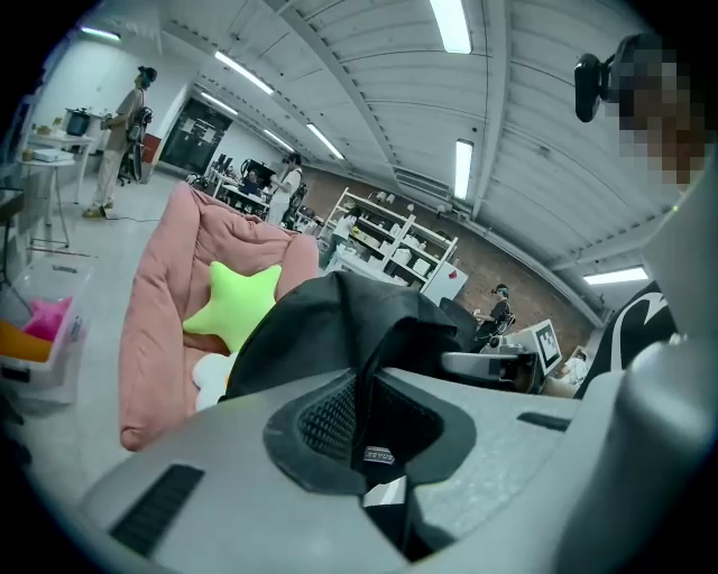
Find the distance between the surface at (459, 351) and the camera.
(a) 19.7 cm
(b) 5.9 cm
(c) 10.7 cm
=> (a)
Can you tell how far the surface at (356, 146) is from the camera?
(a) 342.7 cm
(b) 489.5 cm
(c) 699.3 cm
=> (a)
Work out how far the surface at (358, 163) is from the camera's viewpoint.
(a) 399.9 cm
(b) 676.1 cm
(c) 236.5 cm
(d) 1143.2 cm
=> (a)
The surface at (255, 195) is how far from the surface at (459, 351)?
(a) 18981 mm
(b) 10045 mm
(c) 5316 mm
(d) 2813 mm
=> (d)
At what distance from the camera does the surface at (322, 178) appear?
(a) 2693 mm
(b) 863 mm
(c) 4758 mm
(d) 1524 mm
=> (c)
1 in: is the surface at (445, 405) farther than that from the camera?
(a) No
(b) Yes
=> (b)
